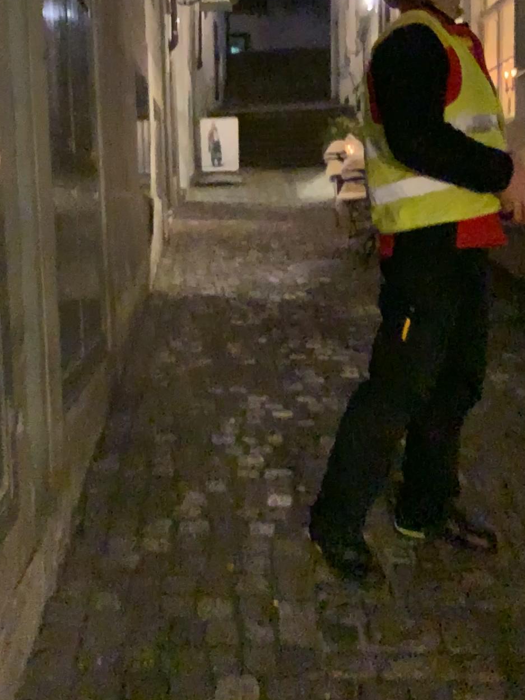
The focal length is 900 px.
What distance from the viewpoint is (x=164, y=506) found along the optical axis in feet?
9.39

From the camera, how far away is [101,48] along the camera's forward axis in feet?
12.4

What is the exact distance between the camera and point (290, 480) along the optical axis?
309 centimetres

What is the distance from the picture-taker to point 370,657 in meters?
2.12

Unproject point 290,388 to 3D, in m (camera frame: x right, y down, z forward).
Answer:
(0.12, 0.17, 4.04)

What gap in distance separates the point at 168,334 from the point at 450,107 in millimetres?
2687

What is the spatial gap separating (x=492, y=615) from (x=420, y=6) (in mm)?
1571

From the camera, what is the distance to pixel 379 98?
7.28 ft

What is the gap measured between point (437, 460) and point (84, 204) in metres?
1.84

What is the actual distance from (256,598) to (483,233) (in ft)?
3.69

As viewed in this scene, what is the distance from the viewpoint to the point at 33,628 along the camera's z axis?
2.09 metres

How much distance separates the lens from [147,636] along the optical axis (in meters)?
2.16

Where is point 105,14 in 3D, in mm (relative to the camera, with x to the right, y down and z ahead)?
(-699, -1498, 3886)

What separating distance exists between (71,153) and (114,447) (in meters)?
1.20

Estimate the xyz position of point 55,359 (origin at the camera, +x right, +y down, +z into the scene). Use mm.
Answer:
(-585, 27, 2510)

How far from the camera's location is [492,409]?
12.4ft

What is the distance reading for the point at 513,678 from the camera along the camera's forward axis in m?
2.08

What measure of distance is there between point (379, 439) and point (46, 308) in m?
0.98
